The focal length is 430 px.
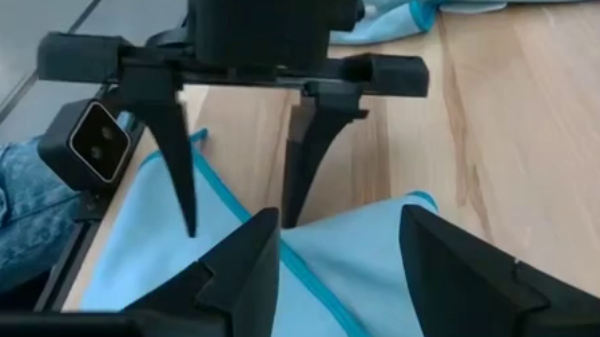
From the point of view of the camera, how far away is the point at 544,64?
27.7cm

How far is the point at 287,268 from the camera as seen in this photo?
0.219m

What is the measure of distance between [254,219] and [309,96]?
13.2 cm

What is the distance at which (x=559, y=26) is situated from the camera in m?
0.297

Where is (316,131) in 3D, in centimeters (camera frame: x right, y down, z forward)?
(0.8, -1.9, 21.7)

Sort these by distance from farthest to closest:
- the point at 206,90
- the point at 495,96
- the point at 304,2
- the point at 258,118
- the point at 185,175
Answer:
the point at 206,90 > the point at 258,118 > the point at 495,96 > the point at 185,175 > the point at 304,2

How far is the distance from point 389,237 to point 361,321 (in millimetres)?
42

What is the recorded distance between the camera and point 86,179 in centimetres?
27.8

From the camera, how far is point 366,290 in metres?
0.202

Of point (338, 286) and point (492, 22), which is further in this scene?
point (492, 22)

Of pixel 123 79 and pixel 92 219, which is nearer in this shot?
pixel 123 79

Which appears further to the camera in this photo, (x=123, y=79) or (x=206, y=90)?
(x=206, y=90)

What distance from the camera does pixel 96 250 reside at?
10.47 inches

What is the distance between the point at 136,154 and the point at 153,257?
96mm

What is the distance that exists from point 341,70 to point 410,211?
13.6 cm

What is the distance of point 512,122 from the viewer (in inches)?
9.98

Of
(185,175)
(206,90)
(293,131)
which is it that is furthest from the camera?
(206,90)

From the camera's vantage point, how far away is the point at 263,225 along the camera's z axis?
0.302ft

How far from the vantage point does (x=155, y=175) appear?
0.928 ft

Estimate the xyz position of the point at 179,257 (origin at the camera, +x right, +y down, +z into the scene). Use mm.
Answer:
(-68, 50, 246)

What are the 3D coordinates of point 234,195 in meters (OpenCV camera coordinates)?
(-0.040, 0.017, 0.267)

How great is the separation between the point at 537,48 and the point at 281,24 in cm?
21.8

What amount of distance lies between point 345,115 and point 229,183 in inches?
3.87
